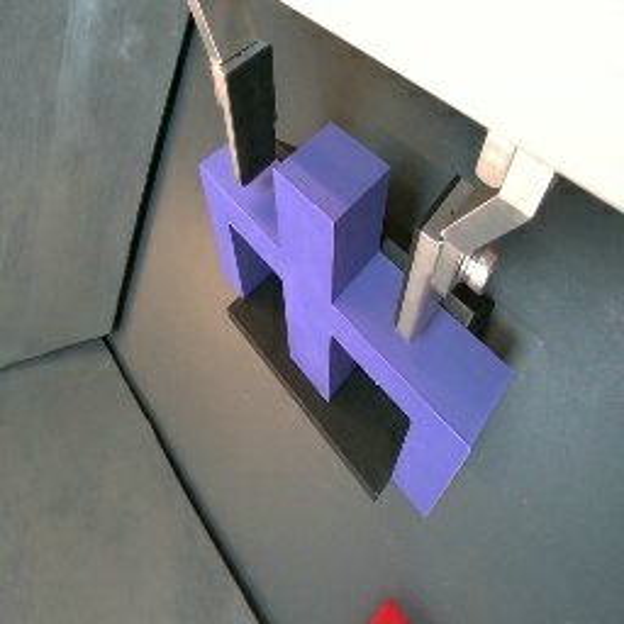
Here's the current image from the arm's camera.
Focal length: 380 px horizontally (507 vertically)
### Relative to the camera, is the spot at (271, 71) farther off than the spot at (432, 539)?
No.

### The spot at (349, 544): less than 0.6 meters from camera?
Yes.

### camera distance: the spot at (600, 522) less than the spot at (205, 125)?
Yes.

